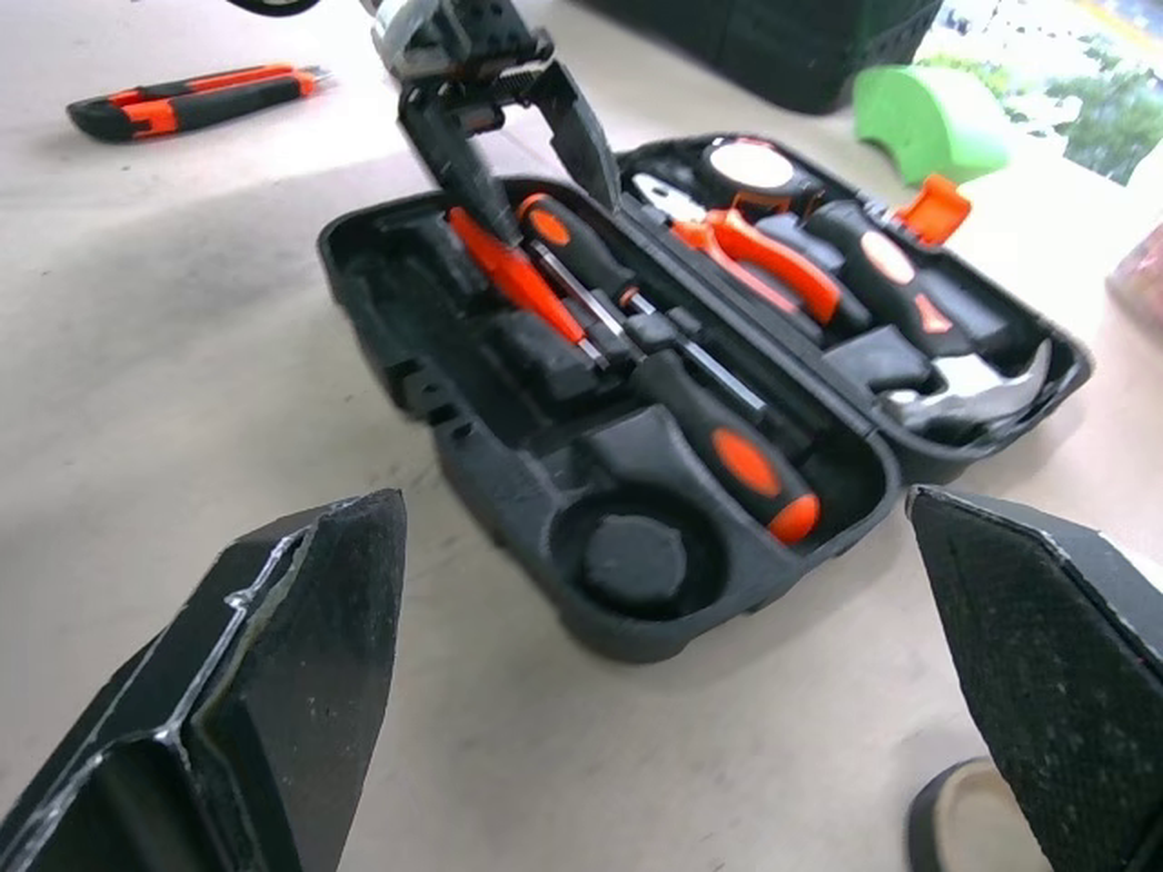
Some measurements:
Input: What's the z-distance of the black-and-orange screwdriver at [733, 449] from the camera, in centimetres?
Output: About 25.5 cm
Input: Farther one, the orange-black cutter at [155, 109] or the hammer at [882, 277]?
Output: The orange-black cutter
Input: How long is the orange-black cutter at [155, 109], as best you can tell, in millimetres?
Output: About 141 mm
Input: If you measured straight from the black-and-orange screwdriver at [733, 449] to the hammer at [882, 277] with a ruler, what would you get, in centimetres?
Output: About 12.9 cm
